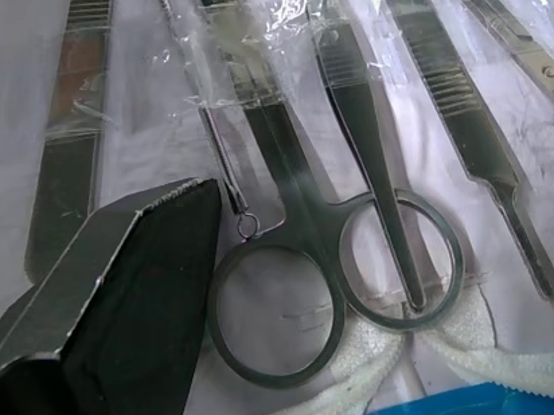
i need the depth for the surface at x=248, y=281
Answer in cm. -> I'd estimate 9.9 cm.
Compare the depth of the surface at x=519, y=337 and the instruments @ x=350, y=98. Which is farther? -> The instruments @ x=350, y=98 is the more distant one.
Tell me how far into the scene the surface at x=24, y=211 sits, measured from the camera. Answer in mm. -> It's about 106 mm away.
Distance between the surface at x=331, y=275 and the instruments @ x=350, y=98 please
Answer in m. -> It comes to 0.038 m.
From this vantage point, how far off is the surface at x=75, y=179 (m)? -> The camera is 0.108 m from the surface at x=75, y=179.
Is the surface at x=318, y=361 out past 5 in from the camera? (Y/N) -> N
